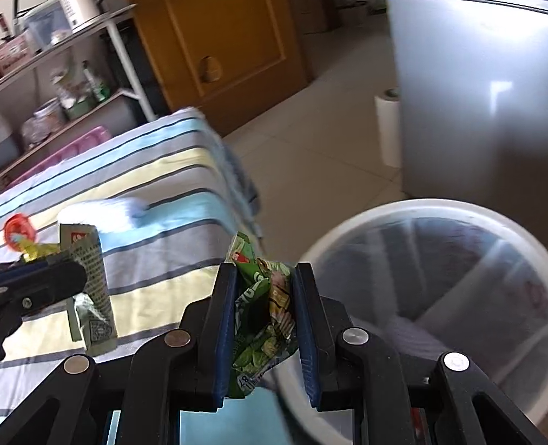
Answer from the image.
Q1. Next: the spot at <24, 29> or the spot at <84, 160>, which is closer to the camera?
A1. The spot at <84, 160>

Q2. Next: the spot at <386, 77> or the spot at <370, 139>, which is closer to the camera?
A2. The spot at <370, 139>

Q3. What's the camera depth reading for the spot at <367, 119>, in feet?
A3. Around 4.3 feet

